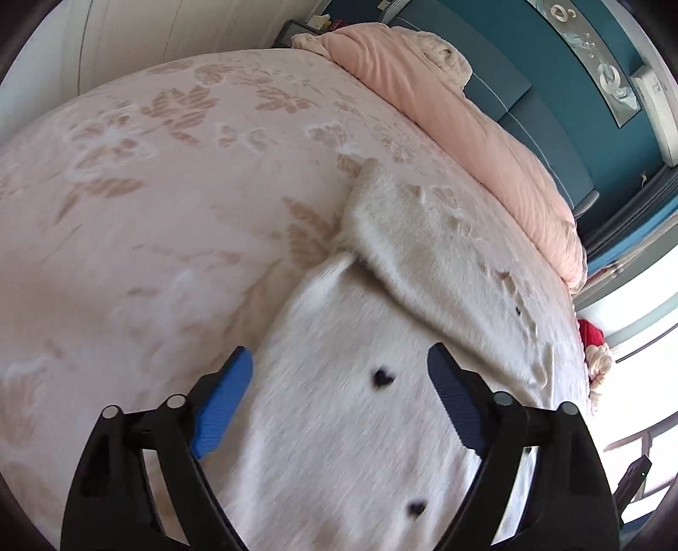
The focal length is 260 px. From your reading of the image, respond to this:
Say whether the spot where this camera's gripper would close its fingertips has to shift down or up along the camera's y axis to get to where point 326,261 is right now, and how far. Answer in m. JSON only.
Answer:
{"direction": "up", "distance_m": 0.046}

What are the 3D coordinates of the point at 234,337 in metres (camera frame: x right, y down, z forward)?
(-0.064, 0.037, 0.147)

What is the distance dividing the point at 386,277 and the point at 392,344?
0.191 ft

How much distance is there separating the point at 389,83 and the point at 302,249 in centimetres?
67.0

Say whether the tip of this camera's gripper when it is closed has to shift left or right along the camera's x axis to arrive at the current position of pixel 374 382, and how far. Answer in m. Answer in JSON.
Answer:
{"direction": "right", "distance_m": 0.026}

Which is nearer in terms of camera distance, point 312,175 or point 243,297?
point 243,297

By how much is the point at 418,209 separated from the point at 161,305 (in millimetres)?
323

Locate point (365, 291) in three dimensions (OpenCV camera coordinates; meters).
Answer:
(0.021, 0.013, 0.209)

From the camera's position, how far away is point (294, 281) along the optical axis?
7.54 inches

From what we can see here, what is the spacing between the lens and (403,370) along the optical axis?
194 mm

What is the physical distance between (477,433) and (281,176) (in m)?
0.246

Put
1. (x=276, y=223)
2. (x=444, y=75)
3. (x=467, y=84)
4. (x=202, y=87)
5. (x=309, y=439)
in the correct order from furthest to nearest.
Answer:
1. (x=467, y=84)
2. (x=444, y=75)
3. (x=202, y=87)
4. (x=276, y=223)
5. (x=309, y=439)

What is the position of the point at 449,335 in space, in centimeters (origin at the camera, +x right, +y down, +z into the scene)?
(11.3, 6.1, 24.5)

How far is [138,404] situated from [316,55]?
834 millimetres

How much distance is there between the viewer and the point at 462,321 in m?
0.272

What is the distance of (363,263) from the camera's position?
0.724 feet

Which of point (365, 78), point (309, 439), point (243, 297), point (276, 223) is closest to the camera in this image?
point (309, 439)

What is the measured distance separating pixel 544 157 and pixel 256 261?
189.6cm

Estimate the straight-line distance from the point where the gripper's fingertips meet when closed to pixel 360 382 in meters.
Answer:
0.054

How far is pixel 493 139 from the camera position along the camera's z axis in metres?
0.652

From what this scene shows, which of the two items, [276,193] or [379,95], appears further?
[379,95]

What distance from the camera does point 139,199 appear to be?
0.471ft

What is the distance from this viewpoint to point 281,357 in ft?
0.468

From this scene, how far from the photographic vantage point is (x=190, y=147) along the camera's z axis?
18.9cm

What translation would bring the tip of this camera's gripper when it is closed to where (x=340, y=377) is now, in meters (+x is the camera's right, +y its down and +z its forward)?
(0.002, 0.031, 0.030)

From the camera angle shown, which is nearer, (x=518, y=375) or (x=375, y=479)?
(x=375, y=479)

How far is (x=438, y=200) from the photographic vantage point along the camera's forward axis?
427 mm
